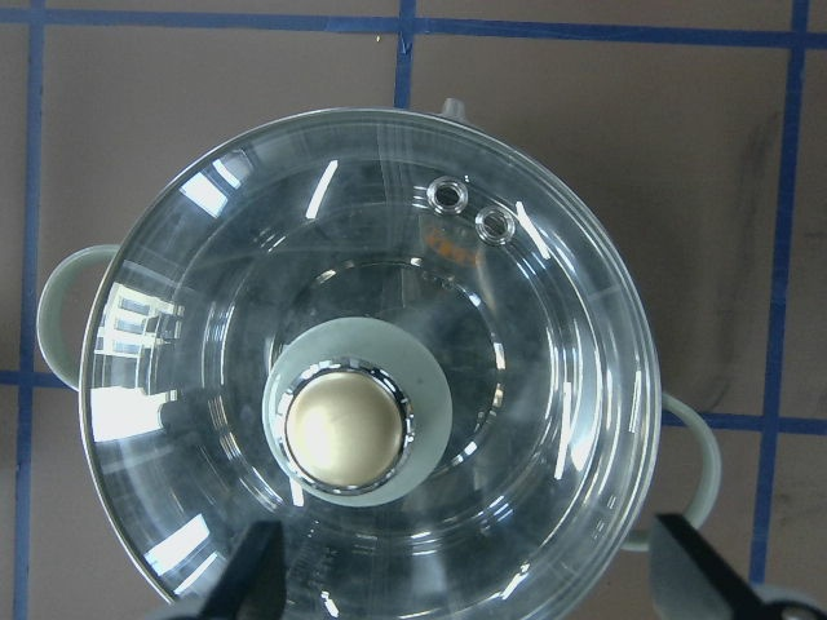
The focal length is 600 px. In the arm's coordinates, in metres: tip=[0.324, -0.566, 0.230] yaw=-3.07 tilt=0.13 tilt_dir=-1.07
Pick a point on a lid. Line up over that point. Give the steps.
Lid: pixel (489, 351)
Where the gripper would land: (456, 420)
Error right in the image ≈ 0.020 m
Error up in the image ≈ 0.039 m
Image right, in the arm's axes = (cos(yaw), sin(yaw)) = (cos(-3.07), sin(-3.07)) = (-0.997, -0.072)
Image up, in the arm's axes = (-sin(yaw), cos(yaw)) = (0.072, -0.997)
Move = error right * image right + error up * image up = 0.020 * (-0.997, -0.072) + 0.039 * (0.072, -0.997) = (-0.017, -0.040) m
Goal = tip + move = (0.324, -0.566) + (-0.017, -0.040) = (0.307, -0.606) m
Length of the move = sqrt((-0.017)^2 + (-0.040)^2) = 0.043 m
Lined up to begin with (within 0.02 m)? 0.043 >= 0.02, so no
